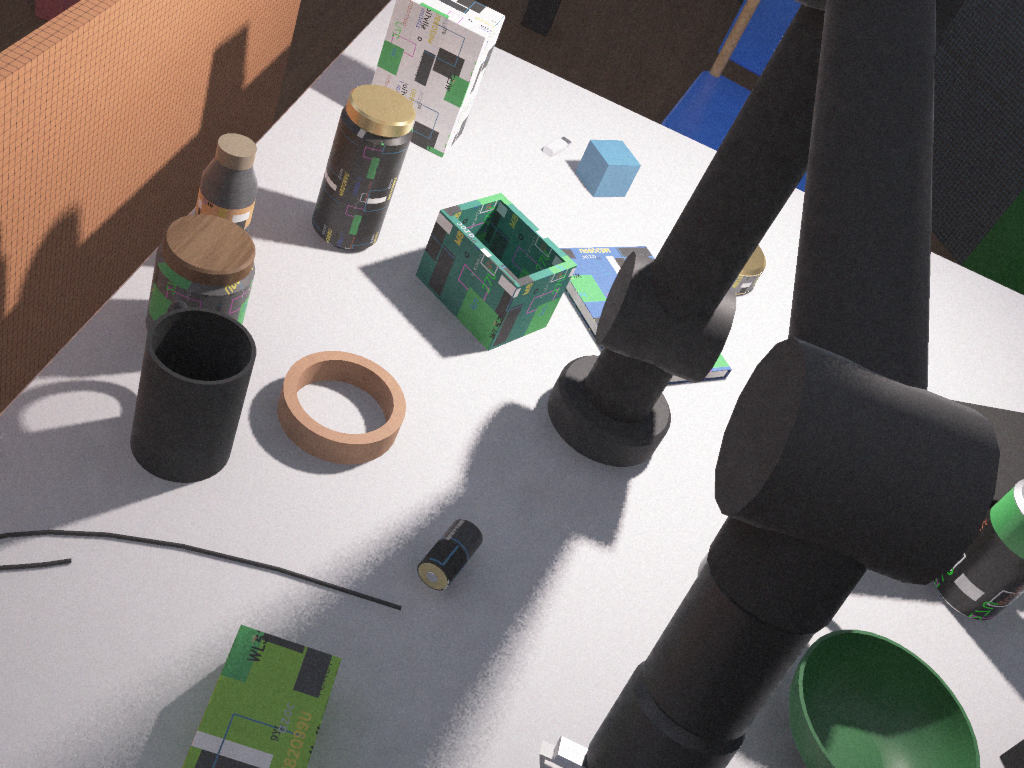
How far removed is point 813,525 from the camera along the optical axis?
43.5cm

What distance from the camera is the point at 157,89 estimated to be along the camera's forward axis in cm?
108.0

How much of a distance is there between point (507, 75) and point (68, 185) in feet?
1.82

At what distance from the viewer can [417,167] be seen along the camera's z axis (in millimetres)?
1127

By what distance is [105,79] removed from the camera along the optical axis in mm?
958

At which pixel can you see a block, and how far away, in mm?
(607, 168), 1176 mm

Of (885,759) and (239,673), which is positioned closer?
(239,673)

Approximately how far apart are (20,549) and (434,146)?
0.62 meters

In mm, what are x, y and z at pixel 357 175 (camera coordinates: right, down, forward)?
(-132, -178, 935)

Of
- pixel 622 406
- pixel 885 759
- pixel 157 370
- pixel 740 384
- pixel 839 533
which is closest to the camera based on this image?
pixel 839 533

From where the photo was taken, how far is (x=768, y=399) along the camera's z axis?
0.46m

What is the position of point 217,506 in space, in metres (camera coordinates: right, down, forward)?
(-0.205, 0.085, 0.762)

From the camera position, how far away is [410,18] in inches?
42.14

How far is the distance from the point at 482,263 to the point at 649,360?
178 millimetres

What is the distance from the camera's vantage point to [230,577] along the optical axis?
0.73 m

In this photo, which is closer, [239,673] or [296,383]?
[239,673]

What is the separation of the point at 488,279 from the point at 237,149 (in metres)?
0.23

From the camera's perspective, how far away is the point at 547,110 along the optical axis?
130.0 cm
